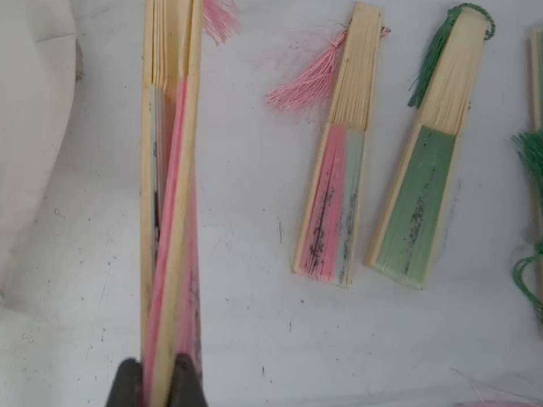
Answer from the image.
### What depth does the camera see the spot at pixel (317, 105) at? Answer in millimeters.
Somewhere near 322 mm.

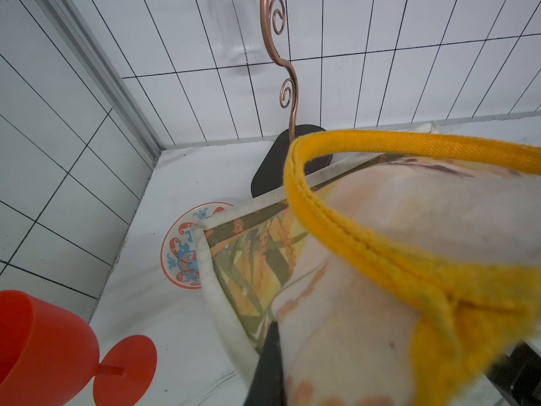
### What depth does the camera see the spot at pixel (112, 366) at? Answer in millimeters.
Somewhere near 268 mm.

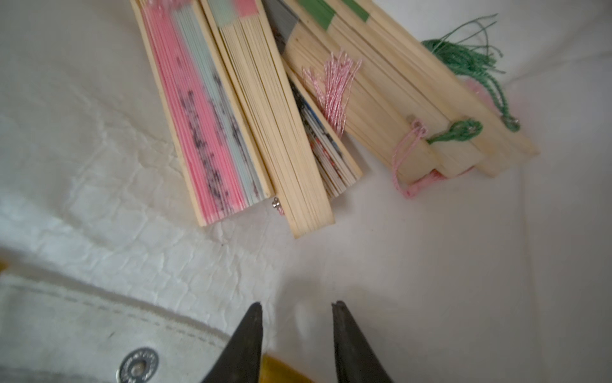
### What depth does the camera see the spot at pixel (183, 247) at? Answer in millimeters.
Somewhere near 109 mm.

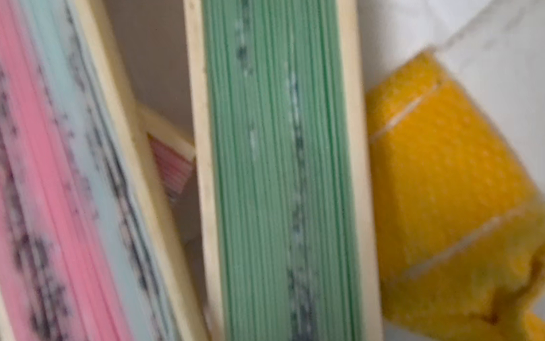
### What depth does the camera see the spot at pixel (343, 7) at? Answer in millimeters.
Somewhere near 76 mm.

